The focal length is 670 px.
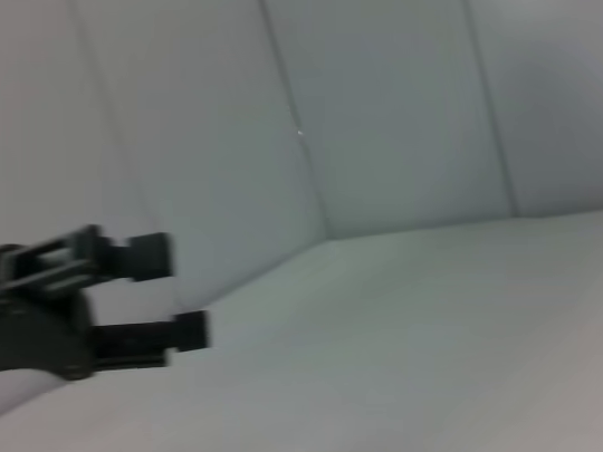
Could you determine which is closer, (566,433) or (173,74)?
(566,433)

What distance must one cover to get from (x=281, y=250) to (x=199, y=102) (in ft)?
1.013

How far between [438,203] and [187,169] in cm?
42.2

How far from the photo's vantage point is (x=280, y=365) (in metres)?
0.724

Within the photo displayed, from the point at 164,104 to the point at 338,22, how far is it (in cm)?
32.4

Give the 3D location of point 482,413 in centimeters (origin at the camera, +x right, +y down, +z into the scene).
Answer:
(13.3, 13.8, 50.2)

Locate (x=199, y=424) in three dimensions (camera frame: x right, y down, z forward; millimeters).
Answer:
(-95, 185, 628)

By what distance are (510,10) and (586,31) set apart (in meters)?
0.107

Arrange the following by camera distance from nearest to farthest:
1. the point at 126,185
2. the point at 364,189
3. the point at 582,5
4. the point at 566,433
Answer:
1. the point at 566,433
2. the point at 582,5
3. the point at 126,185
4. the point at 364,189

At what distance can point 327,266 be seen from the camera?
112.3 centimetres

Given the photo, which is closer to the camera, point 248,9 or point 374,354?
point 374,354

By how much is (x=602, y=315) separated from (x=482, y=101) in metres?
0.486

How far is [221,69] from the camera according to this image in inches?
46.50

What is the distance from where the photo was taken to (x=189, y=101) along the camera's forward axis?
1127 mm

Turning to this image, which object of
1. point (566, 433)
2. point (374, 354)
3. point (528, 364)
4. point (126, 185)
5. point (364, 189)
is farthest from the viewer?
point (364, 189)

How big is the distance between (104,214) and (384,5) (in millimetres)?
543

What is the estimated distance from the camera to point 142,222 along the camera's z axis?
40.85 inches

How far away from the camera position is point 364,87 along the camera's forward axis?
3.808ft

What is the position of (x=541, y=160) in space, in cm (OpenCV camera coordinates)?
(34.7, -9.6, 99.9)

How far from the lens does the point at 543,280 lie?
0.756 meters

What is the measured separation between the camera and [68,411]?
77.4cm

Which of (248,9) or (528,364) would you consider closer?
(528,364)

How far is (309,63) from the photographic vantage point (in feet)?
4.018
